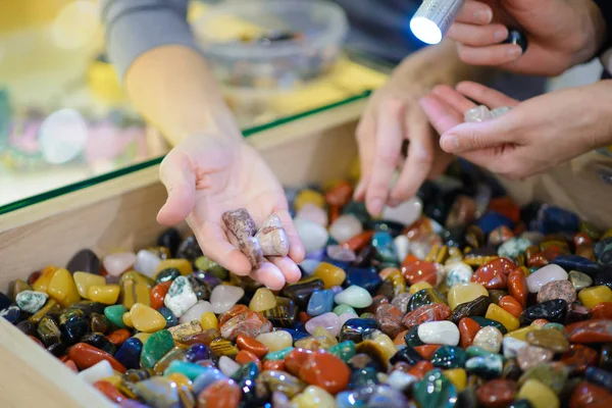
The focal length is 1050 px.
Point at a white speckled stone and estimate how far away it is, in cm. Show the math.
Position in the image: (439, 333)
Edges: (416, 332), (458, 335)
Size in pixels = √((458 − 416)² + (335 − 332)²) = 42 px
True size ≈ 3.3 cm
Distance from the camera = focal length × true size / size in pixels = 1050 × 3.3 / 42 = 82.5 cm
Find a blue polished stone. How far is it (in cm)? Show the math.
Position in the image: (577, 264)
Edges: (554, 259), (600, 269)
Size in pixels = √((600 − 554)² + (269 − 259)²) = 47 px
True size ≈ 4.0 cm
Distance from the camera = focal length × true size / size in pixels = 1050 × 4.0 / 47 = 89.4 cm
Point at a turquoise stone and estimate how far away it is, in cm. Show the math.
Position in the image: (185, 369)
Edges: (166, 368), (205, 370)
Size in pixels = √((205 − 166)² + (370 − 368)²) = 39 px
True size ≈ 2.9 cm
Distance from the camera = focal length × true size / size in pixels = 1050 × 2.9 / 39 = 78.1 cm
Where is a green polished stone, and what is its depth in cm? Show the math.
Position in the image: (449, 357)
Edges: (431, 358), (465, 357)
Size in pixels = √((465 − 431)² + (358 − 357)²) = 34 px
True size ≈ 2.5 cm
Distance from the camera = focal length × true size / size in pixels = 1050 × 2.5 / 34 = 77.2 cm
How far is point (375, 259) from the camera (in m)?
0.98
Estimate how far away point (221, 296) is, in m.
0.90
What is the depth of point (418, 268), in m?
0.94
